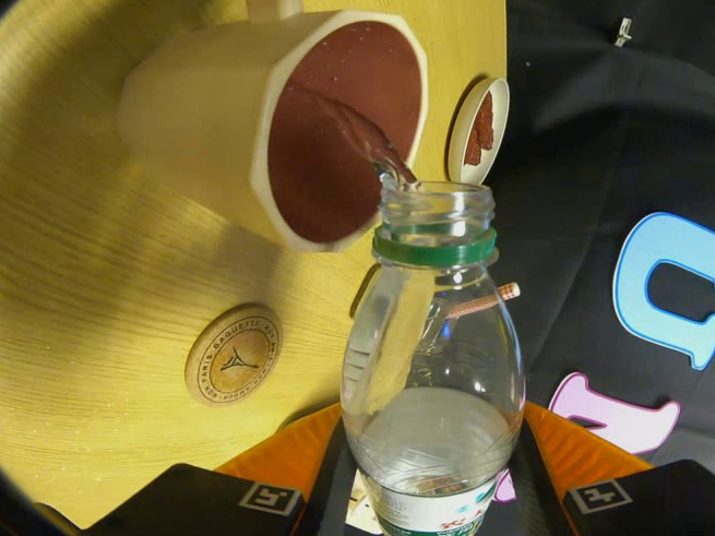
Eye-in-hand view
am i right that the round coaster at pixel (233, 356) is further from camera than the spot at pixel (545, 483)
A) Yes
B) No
A) Yes
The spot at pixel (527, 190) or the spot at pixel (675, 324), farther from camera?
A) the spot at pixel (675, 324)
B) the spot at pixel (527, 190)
B) the spot at pixel (527, 190)
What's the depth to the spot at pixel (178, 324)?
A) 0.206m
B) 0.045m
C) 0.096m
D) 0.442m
A) 0.206m
